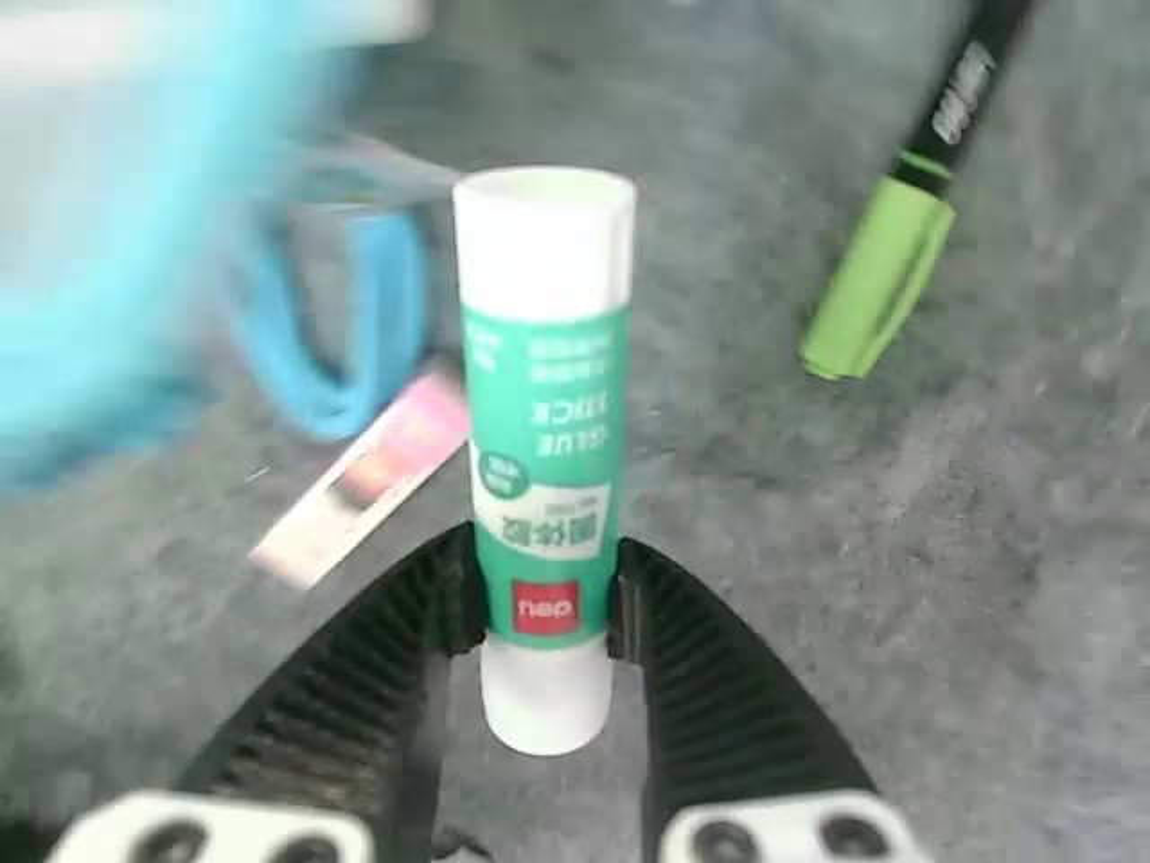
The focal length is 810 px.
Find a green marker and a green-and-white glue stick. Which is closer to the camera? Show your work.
Green marker: pixel (893, 245), depth ≈ 16.1 cm
Green-and-white glue stick: pixel (545, 434), depth ≈ 10.4 cm
Depths: 10.4 < 16.1
Closer: green-and-white glue stick
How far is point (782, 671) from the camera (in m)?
0.101
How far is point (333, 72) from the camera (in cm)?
15.5
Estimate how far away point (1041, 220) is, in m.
0.169
